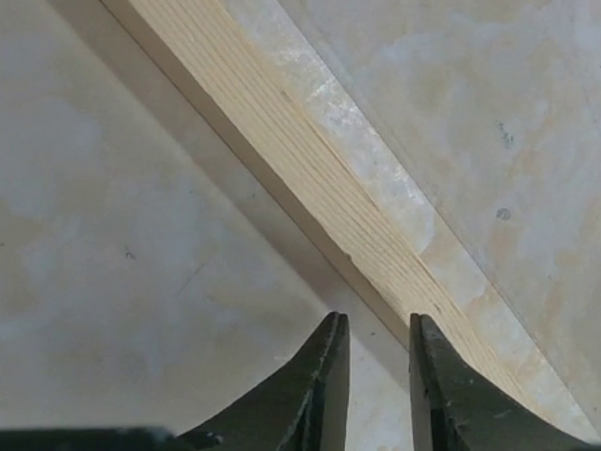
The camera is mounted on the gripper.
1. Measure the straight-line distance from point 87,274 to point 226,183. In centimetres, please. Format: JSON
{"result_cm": 4.0}
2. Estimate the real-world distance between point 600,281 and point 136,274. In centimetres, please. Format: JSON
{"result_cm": 16.3}
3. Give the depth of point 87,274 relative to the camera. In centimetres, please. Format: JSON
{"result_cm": 14.7}
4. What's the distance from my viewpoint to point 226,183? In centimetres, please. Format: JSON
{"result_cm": 15.6}
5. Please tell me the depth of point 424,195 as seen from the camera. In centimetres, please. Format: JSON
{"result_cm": 17.7}
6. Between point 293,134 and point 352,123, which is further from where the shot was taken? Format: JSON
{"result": "point 352,123"}
